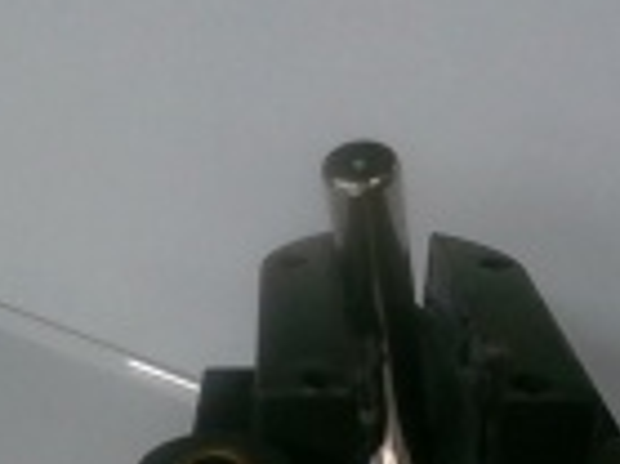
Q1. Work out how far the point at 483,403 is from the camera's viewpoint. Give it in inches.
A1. 3.0

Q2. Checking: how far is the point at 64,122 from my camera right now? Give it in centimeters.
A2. 20.0

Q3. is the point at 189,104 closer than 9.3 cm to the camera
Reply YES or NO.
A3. NO

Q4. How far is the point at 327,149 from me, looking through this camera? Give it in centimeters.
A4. 17.3

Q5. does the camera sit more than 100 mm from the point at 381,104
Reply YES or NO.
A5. YES

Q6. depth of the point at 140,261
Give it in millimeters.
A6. 172

